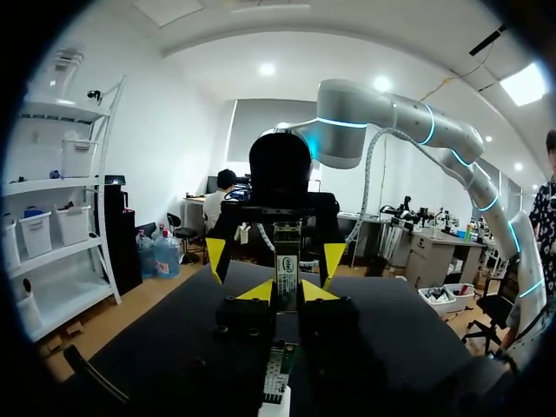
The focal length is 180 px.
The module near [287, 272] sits 12 centimetres from the camera.
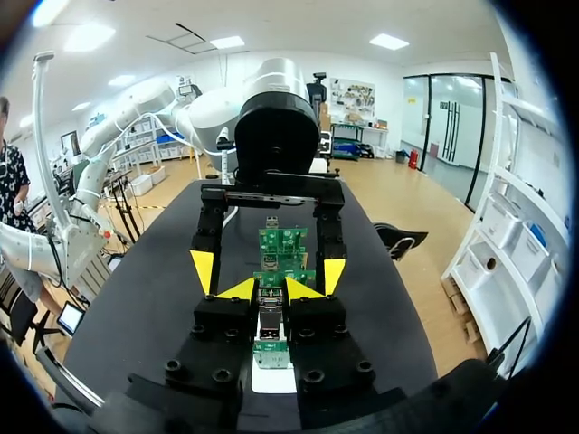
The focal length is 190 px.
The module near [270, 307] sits 11 centimetres from the camera.
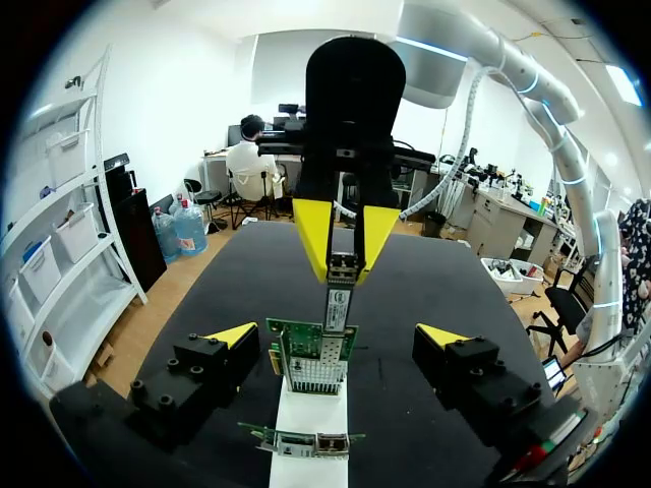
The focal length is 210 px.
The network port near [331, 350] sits 15 centimetres from the camera.
